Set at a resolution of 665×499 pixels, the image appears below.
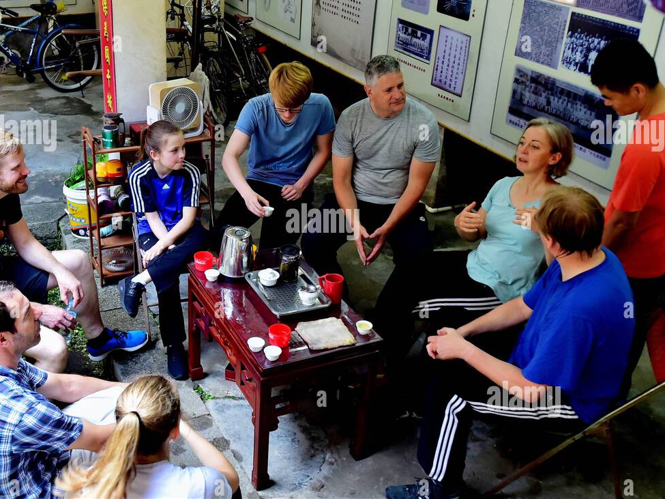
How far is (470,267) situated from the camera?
3824 millimetres

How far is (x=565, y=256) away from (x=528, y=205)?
821 mm

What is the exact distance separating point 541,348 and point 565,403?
1.09 ft

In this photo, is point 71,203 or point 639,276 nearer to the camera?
point 639,276

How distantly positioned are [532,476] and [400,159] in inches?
75.1

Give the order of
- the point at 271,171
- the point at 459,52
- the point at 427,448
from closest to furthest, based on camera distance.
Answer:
the point at 427,448 < the point at 271,171 < the point at 459,52

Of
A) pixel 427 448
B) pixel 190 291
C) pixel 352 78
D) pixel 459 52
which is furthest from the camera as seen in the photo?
pixel 352 78

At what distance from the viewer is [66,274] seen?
149 inches

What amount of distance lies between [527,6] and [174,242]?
2.85m

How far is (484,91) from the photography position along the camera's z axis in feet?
17.9

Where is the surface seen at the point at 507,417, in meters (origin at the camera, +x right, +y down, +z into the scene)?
(0.71, 0.69, 2.95)

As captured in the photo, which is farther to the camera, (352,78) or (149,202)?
(352,78)

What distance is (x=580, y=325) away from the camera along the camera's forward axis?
105 inches

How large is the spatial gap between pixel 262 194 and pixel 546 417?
2383mm

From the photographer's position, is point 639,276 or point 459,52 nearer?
point 639,276

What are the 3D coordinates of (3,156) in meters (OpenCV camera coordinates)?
(-1.55, -0.44, 3.37)

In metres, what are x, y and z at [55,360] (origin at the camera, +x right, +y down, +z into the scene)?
(-1.35, 0.54, 3.48)

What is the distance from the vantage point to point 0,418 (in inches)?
92.6

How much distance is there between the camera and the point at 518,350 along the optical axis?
3.09 metres

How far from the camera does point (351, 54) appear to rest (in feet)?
22.6

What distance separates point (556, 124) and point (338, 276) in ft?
4.26

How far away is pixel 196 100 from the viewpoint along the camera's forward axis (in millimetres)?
4978

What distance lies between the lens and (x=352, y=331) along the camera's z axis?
10.9ft
